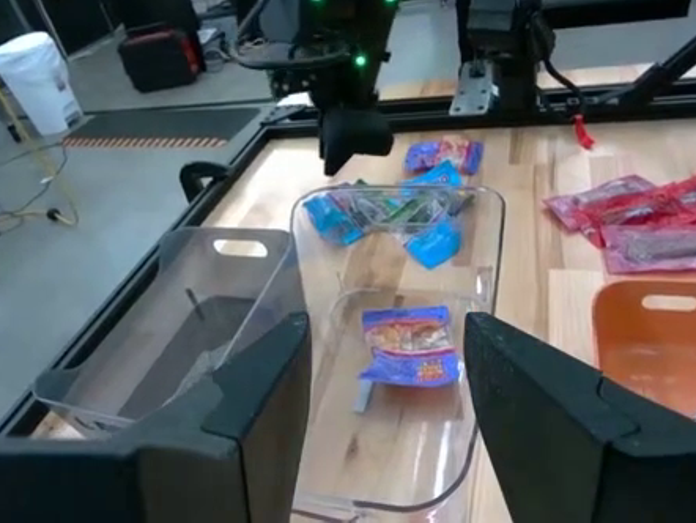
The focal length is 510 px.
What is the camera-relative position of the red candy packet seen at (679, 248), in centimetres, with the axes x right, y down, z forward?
(28.7, 0.3, 43.1)
